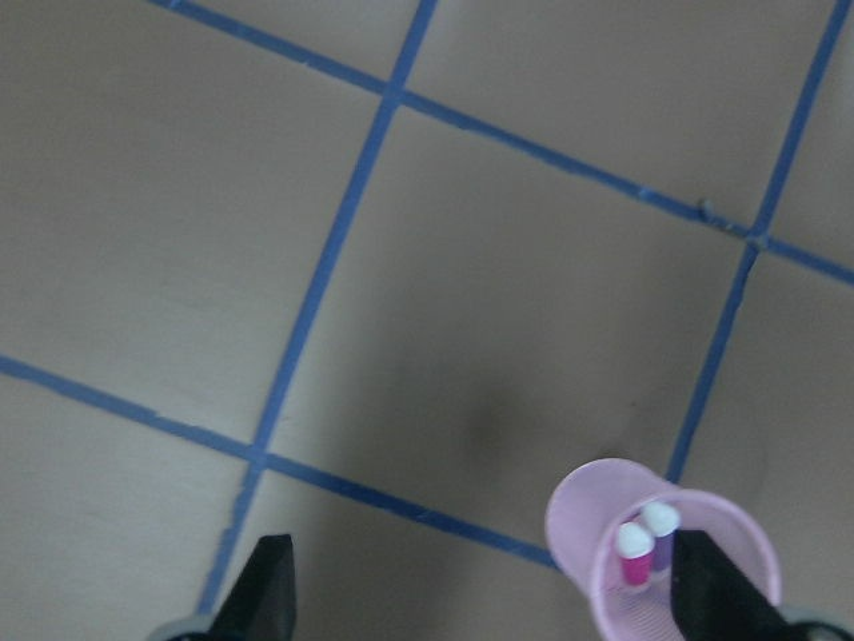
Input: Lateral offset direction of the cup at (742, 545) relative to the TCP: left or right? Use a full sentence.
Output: To grasp the cup at (742, 545), the jaws have to slide right.
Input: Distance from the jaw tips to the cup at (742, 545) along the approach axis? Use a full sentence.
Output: Projected onto the approach axis, the distance from the fingertips to the cup at (742, 545) comes to 4.7 inches.
